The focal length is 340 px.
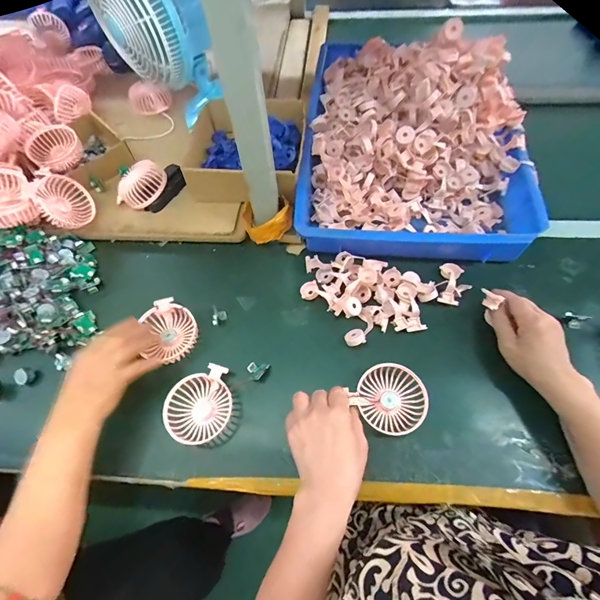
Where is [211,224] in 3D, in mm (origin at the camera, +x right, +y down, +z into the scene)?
(-155, -132, 587)

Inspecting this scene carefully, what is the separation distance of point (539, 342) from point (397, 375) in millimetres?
178

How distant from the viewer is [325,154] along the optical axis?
563mm

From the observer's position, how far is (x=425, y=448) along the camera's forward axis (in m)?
0.434

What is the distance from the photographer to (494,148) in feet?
1.856

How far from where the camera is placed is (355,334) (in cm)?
48.8

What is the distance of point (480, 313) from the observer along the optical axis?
485mm

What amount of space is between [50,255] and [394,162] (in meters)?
0.596

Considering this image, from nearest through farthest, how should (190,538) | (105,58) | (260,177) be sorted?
(260,177), (190,538), (105,58)

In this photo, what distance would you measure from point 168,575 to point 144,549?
65 mm

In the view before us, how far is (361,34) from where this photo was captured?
104.0 cm

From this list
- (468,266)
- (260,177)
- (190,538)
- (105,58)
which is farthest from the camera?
(105,58)

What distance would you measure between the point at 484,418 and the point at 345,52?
76.1 centimetres

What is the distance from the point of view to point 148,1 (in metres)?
0.472

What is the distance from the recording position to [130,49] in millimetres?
540

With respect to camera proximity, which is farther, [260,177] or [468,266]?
[468,266]

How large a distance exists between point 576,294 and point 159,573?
2.855ft

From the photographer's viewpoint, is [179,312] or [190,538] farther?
[190,538]

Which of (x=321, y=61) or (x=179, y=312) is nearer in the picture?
(x=179, y=312)

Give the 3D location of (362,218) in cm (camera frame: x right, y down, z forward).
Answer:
(10.5, -13.6, 56.1)

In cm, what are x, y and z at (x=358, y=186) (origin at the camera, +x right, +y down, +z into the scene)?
(10.0, -19.2, 56.7)

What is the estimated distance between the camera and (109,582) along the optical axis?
0.618 m
